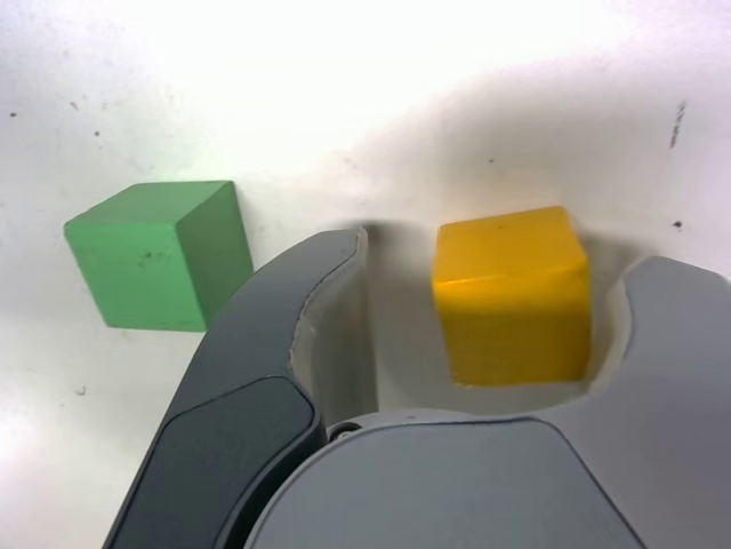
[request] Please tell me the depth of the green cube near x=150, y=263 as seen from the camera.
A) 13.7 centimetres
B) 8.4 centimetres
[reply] A
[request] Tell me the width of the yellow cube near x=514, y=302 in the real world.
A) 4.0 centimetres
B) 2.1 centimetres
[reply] A
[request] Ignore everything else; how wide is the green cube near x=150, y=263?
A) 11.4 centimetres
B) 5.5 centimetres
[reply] B
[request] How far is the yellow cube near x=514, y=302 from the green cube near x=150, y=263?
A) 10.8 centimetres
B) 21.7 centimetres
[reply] A
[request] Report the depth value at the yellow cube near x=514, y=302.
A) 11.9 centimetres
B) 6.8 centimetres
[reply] A
